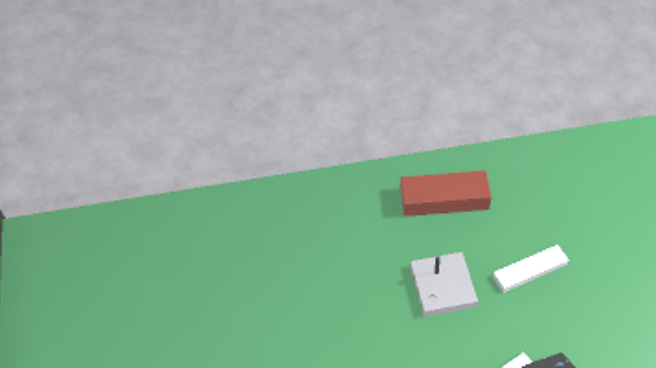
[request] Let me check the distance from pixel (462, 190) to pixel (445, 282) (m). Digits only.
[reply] 0.126
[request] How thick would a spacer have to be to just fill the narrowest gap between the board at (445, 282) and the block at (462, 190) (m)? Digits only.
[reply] 0.066
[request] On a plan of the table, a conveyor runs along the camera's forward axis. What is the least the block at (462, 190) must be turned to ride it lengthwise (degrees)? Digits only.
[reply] 89
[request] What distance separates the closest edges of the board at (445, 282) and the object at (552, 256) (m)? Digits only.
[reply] 0.029
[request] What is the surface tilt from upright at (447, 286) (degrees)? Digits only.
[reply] 90
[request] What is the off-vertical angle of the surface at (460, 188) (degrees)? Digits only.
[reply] 89
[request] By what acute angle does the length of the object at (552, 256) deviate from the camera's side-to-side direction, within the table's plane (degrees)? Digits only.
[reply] 24
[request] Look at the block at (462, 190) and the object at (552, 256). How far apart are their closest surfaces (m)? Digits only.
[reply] 0.086
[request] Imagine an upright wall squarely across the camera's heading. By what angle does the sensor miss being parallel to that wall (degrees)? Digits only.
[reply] 52
